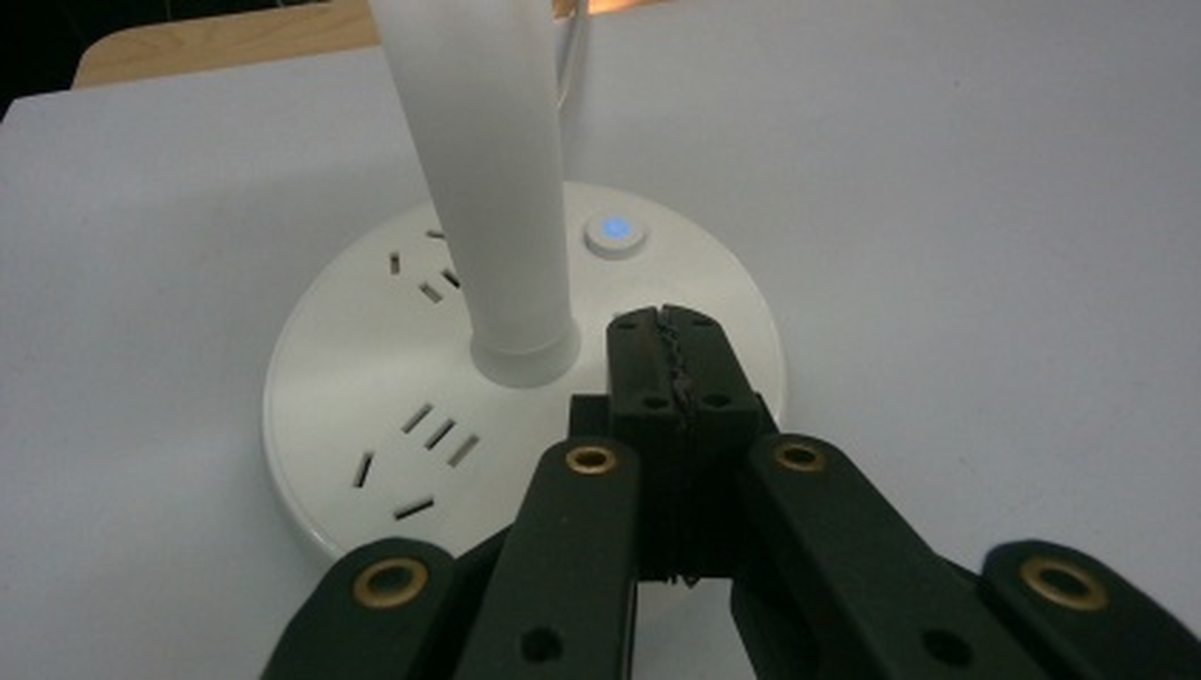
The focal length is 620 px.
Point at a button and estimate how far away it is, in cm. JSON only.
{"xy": [616, 233], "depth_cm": 15.6}
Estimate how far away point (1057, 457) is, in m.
0.15
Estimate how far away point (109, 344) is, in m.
0.18
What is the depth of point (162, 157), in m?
0.23
